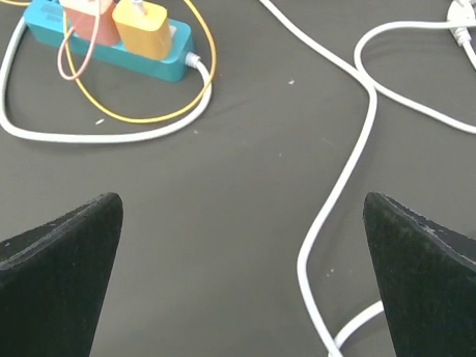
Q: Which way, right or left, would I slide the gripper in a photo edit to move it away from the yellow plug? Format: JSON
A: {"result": "right"}
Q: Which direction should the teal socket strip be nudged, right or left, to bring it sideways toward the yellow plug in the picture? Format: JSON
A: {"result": "right"}
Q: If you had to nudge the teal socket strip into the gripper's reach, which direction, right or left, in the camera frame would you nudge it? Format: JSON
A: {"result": "right"}
